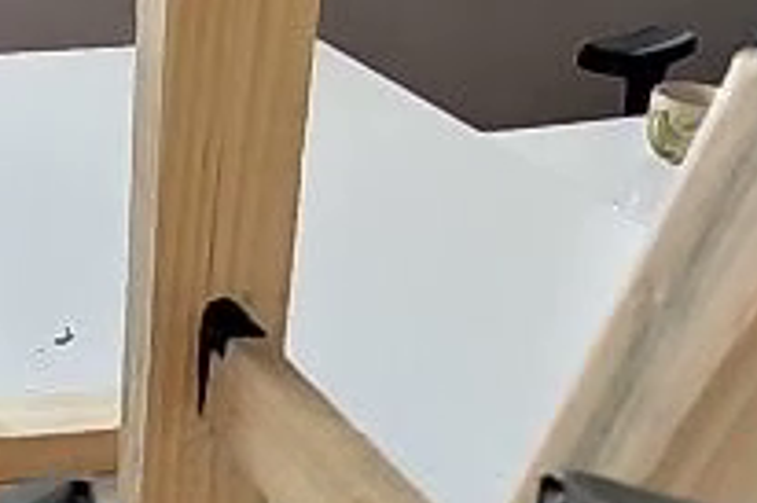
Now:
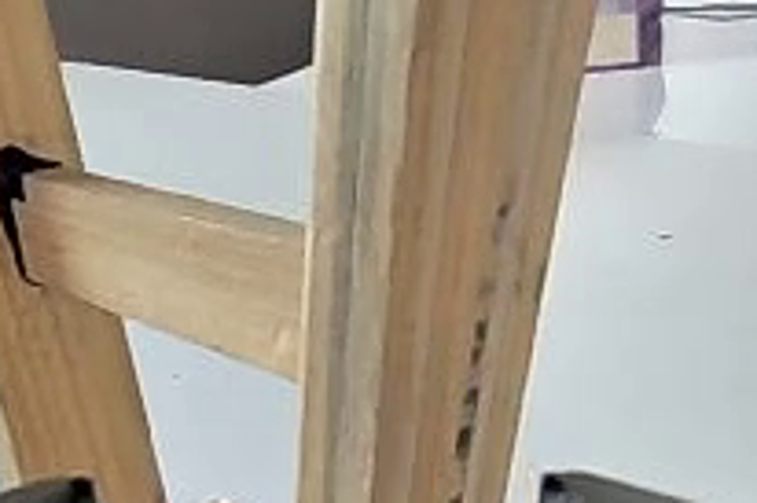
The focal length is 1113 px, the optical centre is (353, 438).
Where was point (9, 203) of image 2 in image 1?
[208, 351]
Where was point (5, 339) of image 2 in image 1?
[166, 460]
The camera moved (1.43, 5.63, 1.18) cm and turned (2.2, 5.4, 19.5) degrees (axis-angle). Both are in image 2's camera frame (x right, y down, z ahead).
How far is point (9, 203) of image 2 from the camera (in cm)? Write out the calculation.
Same point in image 1: (208, 351)
Lens distortion: small
Corrected for the turn = (208, 351) rotated by (-2.2, -5.4, -19.5) degrees = (88, 464)
Parallax in y = 464 - 203 = 261 px
Pixels from centre = 464 - 438 = 26 px
Depth = (focal length * move down - pixels from centre * move ahead) / parallax = (1113 * 5.63 - 26 * 1.18) / 261 = (6266.19 - 30.68) / 261 = 6235.51 / 261 = 23.9 cm
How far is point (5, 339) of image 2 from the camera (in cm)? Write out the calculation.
Same point in image 1: (166, 460)
Lens distortion: small
Corrected for the turn = (166, 460) rotated by (-2.2, -5.4, -19.5) degrees = (83, 583)
Parallax in y = 583 - 339 = 244 px
Pixels from centre = 583 - 438 = 145 px
Depth = (focal length * move down - pixels from centre * move ahead) / parallax = (1113 * 5.63 - 145 * 1.18) / 244 = (6266.19 - 171.1) / 244 = 6095.09 / 244 = 25.0 cm
